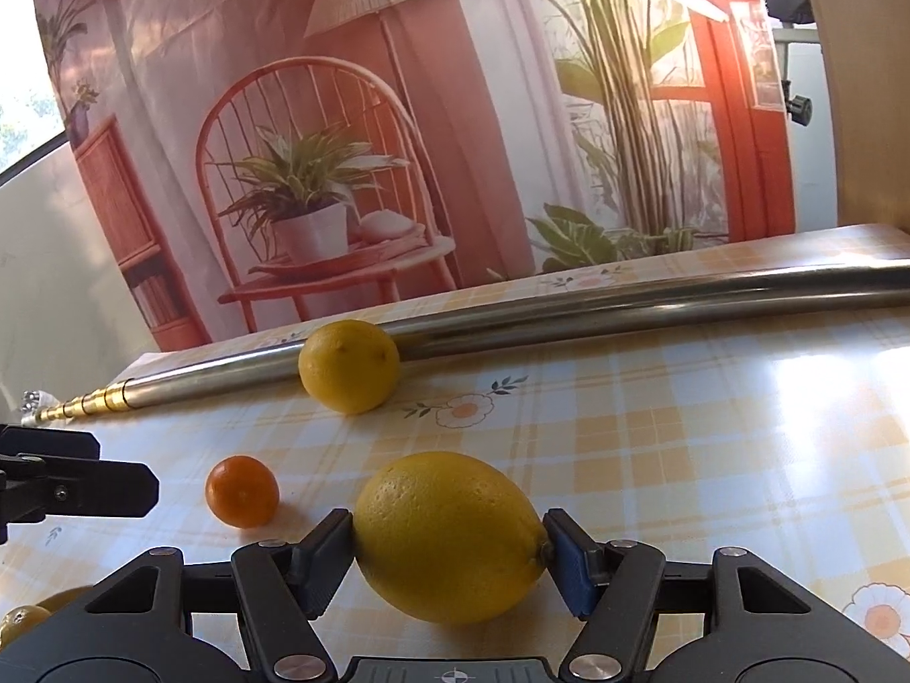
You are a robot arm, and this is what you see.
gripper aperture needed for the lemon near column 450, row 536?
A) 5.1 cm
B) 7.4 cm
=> A) 5.1 cm
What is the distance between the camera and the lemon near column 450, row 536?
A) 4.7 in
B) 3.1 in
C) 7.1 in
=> A) 4.7 in
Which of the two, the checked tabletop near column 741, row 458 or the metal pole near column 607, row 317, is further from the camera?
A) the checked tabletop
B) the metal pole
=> B) the metal pole
